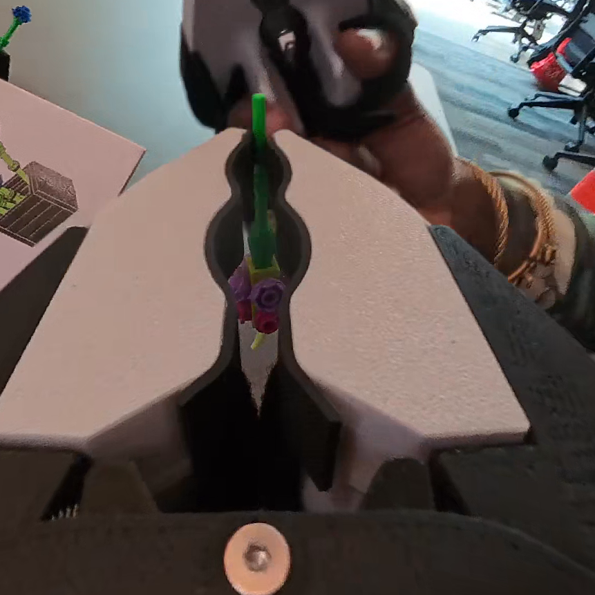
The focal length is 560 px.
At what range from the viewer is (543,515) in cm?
6.4

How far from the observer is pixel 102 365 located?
2.89 inches

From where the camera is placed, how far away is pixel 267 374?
231 millimetres

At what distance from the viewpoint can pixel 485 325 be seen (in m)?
0.081

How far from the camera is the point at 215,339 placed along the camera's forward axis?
7.7cm

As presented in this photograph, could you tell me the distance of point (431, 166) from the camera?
22.3cm
